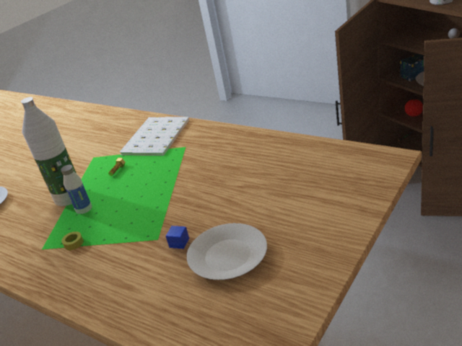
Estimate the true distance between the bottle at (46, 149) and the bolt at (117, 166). 0.8ft
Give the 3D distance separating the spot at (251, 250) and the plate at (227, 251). 0.2ft
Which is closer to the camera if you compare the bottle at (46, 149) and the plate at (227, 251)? The plate
